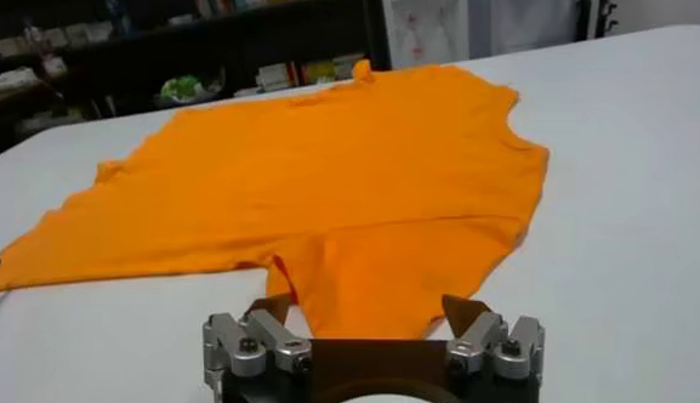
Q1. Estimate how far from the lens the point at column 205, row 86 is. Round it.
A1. 198 centimetres.

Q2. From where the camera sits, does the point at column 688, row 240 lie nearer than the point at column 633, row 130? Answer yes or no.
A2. Yes.

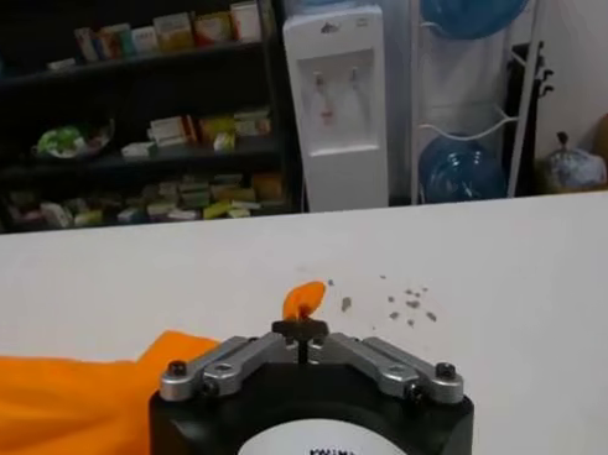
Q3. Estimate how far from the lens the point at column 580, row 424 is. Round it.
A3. 25 centimetres.

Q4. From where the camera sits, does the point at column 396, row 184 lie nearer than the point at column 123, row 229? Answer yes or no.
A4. No.

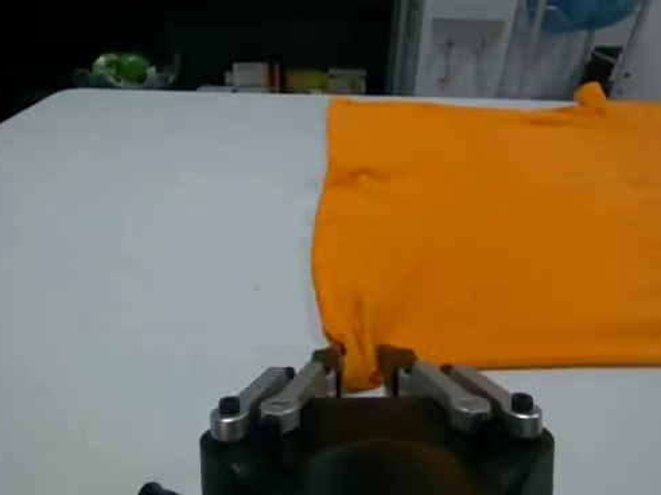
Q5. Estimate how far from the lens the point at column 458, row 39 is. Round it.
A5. 143 centimetres.

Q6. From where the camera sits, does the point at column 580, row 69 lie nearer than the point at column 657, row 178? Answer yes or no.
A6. No.

